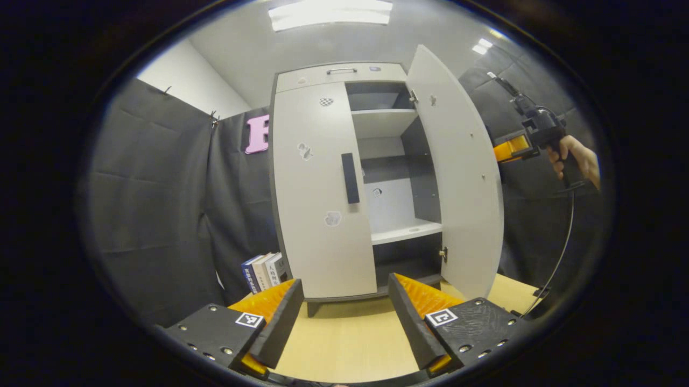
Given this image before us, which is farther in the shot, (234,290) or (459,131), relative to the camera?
(234,290)

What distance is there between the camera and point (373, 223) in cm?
72.1

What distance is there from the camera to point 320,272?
1.559 feet

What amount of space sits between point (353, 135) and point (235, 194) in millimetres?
902

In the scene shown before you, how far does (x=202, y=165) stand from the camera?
2.955 feet

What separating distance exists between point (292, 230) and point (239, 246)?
76.6cm

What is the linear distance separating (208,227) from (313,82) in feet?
3.815

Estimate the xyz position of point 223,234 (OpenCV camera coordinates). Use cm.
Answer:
(-80.5, 30.0, 93.7)

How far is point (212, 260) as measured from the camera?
2.737ft

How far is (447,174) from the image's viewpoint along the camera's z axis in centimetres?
43.1

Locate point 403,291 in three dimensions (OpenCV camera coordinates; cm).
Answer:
(4.7, 8.3, 10.7)

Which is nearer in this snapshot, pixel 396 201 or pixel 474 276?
pixel 474 276

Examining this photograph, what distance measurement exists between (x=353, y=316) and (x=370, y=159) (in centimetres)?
74.2

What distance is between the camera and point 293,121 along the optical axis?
0.491 metres

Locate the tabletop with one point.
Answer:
[344,344]

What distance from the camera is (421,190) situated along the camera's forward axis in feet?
2.060

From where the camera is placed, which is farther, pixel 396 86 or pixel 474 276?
pixel 396 86

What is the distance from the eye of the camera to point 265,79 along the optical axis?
169.8 centimetres
